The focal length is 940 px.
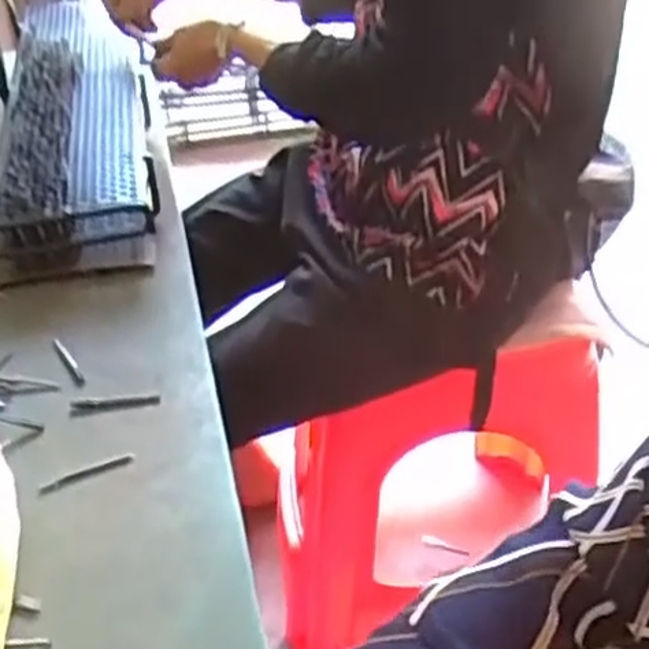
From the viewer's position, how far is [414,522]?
137.9 centimetres

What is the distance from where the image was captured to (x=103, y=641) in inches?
20.94

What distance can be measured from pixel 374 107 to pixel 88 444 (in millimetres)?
497

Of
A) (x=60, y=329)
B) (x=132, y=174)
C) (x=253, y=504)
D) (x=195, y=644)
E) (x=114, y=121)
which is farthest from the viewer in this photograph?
(x=253, y=504)

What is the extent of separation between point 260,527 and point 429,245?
0.725m

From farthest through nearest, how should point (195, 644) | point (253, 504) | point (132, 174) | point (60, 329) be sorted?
point (253, 504), point (132, 174), point (60, 329), point (195, 644)

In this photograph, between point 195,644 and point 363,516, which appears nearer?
point 195,644

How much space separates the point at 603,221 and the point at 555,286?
0.082 meters

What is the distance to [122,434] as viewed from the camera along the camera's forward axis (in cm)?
69.2

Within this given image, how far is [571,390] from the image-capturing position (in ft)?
3.489

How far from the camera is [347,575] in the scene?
3.765 feet

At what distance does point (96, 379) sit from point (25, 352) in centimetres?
7.1

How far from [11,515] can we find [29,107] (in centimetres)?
56.6

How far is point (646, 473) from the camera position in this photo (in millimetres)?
330

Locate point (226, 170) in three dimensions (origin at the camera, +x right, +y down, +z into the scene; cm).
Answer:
(-29.0, -45.2, 280.5)

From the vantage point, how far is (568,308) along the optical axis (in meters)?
1.025

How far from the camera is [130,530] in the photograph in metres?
0.615

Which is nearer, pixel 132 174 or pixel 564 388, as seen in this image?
pixel 132 174

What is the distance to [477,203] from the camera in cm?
88.2

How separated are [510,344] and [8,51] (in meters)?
0.767

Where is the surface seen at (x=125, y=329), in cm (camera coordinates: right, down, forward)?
(-17.4, 0.4, 81.7)

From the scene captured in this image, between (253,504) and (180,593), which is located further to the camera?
(253,504)

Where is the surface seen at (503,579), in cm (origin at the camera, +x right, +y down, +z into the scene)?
(6.5, 9.4, 34.6)
